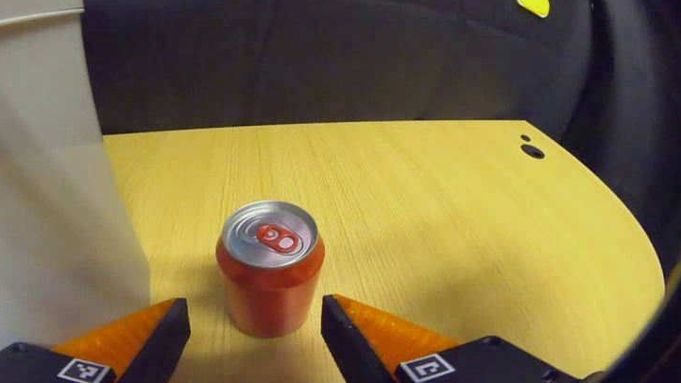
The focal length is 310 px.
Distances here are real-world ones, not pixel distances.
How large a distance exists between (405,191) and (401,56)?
0.816 feet

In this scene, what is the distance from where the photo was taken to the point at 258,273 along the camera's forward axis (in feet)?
0.53

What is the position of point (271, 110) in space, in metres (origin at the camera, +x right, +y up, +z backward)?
(-0.110, 0.152, -0.471)

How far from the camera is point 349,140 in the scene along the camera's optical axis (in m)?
0.49

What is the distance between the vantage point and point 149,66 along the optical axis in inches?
13.13

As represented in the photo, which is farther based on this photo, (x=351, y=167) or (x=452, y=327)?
(x=351, y=167)

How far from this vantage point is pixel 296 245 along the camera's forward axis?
17.5 cm

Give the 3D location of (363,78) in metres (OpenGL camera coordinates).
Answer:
(0.046, 0.205, -0.467)

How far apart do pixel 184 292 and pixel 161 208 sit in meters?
0.14

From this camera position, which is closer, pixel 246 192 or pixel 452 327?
pixel 452 327

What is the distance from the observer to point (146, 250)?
0.865 ft

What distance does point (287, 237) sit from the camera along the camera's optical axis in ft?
0.58

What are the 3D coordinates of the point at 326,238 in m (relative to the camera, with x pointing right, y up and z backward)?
(-0.014, -0.057, -0.320)

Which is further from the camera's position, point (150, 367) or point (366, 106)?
point (366, 106)

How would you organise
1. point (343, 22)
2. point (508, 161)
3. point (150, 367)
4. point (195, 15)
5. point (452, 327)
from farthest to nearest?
point (508, 161), point (343, 22), point (195, 15), point (452, 327), point (150, 367)

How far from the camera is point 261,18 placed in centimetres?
33.5

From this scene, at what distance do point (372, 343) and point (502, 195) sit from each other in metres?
0.41

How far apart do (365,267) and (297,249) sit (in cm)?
14.2

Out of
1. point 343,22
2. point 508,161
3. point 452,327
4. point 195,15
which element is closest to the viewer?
point 452,327

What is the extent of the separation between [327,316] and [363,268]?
0.513 ft

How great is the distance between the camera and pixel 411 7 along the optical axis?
371 mm

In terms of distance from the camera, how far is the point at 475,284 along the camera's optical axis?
29.4 cm

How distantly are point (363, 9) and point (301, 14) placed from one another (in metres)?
0.09
